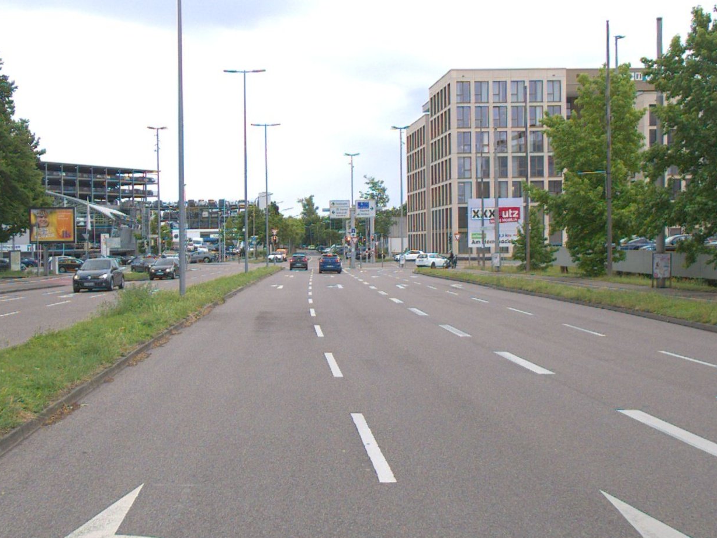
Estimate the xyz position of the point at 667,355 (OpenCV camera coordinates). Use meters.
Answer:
(4.89, 1.31, 15.41)

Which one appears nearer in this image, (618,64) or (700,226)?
(700,226)

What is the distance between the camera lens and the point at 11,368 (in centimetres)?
1036

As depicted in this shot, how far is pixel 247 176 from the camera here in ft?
191

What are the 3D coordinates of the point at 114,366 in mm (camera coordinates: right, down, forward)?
(-3121, 1192, 11916)

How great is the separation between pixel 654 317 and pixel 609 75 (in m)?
27.9

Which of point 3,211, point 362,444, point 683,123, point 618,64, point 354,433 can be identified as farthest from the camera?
point 3,211

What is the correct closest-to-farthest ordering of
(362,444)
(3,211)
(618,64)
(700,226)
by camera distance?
(362,444) → (700,226) → (618,64) → (3,211)

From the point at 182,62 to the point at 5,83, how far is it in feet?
174

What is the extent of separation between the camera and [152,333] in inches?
634

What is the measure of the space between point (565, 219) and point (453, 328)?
32.2m

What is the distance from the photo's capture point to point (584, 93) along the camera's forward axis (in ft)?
162

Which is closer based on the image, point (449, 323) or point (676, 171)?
point (449, 323)

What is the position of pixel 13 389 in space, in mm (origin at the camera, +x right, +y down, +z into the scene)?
(-3009, 1003, 8064)

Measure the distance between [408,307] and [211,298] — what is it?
19.4ft

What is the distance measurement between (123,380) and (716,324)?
14593 millimetres

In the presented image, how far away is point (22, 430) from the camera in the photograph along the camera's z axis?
7.54 metres

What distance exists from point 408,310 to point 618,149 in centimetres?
2634

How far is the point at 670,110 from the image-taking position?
104 ft

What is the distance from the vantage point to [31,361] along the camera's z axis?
1108cm

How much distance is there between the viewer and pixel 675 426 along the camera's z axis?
8834 mm

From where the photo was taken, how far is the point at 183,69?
1114 inches

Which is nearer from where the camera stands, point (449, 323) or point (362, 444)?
point (362, 444)
